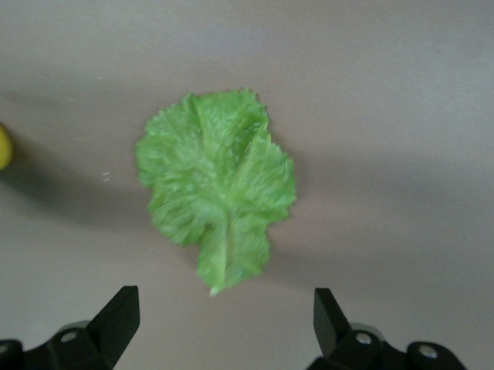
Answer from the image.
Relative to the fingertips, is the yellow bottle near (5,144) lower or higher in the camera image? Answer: The yellow bottle near (5,144) is higher in the camera image.
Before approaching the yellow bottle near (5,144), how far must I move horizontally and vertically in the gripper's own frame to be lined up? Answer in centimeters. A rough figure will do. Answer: The gripper should go 18 centimeters left and 8 centimeters up.
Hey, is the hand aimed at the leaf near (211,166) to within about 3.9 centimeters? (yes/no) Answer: no
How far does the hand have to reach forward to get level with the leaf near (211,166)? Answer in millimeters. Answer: 61 millimeters in the pointing direction.
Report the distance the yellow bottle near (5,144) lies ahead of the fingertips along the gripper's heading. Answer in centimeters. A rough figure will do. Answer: Around 8 centimeters forward.
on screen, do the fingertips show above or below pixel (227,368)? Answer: The fingertips appear above pixel (227,368) in the image.
